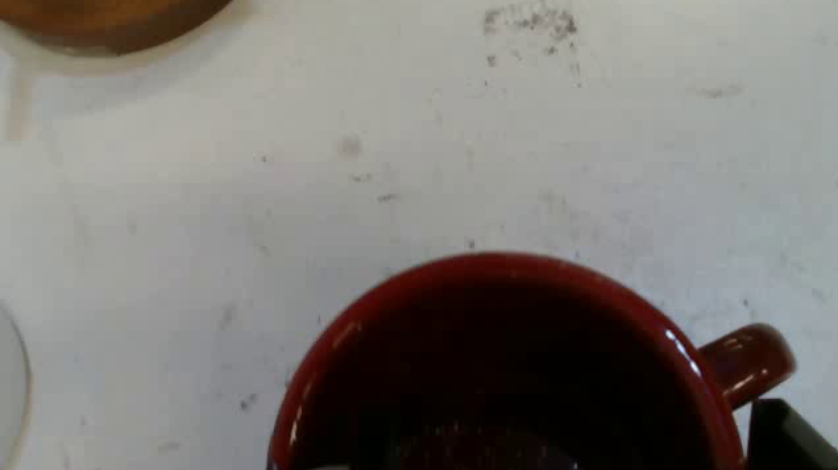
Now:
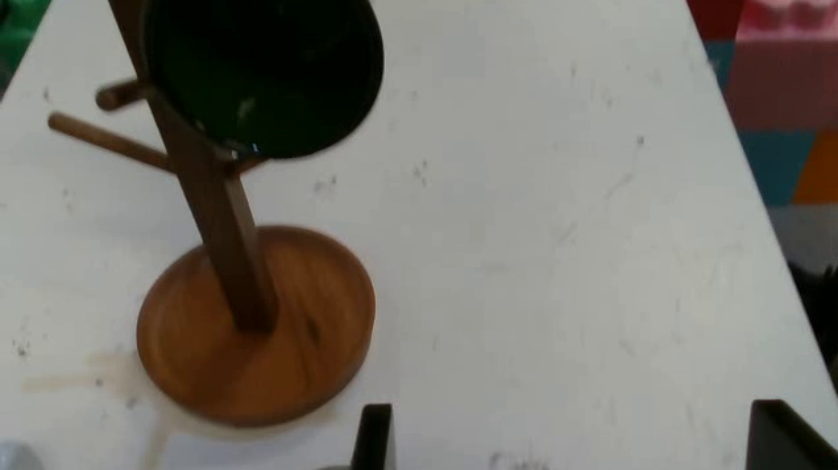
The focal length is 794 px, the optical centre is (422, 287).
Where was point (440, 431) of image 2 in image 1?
out of view
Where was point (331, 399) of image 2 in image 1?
out of view
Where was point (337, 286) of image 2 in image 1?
out of view
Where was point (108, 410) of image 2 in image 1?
out of view
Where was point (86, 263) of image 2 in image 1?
out of view
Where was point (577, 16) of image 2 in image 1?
out of view
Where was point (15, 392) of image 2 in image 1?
out of view
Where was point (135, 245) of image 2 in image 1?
out of view
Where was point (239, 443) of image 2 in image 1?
[128, 72]
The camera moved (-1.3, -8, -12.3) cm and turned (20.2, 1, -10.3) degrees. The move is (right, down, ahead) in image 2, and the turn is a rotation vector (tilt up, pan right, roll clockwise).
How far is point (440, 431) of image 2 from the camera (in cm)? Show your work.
Same point in image 1: out of view, so can't triangulate
Estimated depth ≈ 45.3 cm
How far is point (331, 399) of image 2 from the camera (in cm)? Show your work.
Same point in image 1: out of view, so can't triangulate
Estimated depth ≈ 47.2 cm
